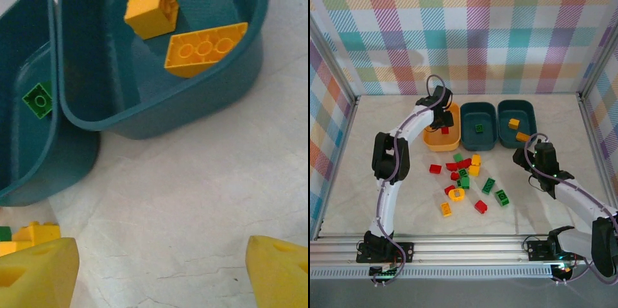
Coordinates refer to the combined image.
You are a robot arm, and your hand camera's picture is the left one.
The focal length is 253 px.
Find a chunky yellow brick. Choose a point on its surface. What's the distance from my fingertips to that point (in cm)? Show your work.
Where the fingertips would meet: at (161, 249), depth ≈ 9.3 cm
Chunky yellow brick: at (151, 15), depth ≈ 23.2 cm
Forward = object depth − fingertip depth = 23.2 − 9.3 = 13.9 cm
Right of the fingertips ≈ -0.7 cm
Down from the fingertips ≈ -16.4 cm
Distance = √(forward² + right² + down²) = √(13.9² + (-0.7)² + (-16.4)²) = 21.5 cm
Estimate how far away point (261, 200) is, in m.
0.171
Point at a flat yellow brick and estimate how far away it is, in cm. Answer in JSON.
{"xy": [205, 47], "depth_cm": 20.0}
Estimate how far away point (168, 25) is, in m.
0.242
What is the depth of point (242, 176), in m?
0.181
